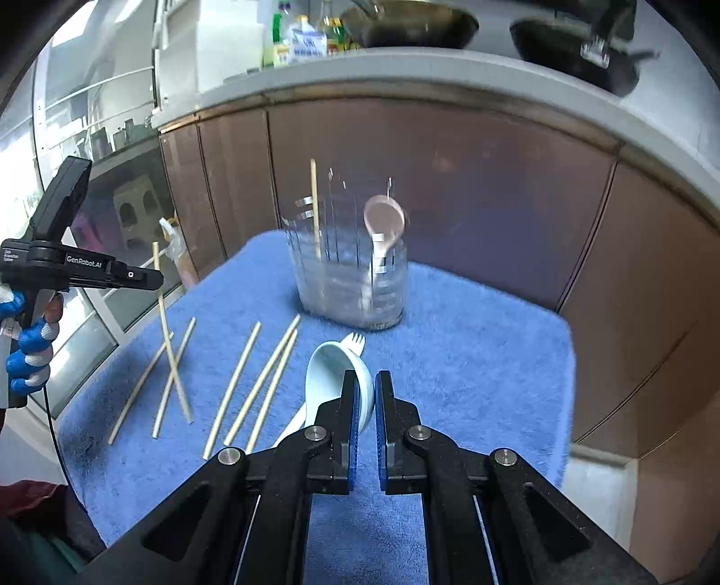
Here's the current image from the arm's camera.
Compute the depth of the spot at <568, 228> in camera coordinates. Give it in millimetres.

298

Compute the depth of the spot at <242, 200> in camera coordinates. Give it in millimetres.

565

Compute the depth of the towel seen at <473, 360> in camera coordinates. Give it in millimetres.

307

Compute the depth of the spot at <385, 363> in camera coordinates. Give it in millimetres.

308

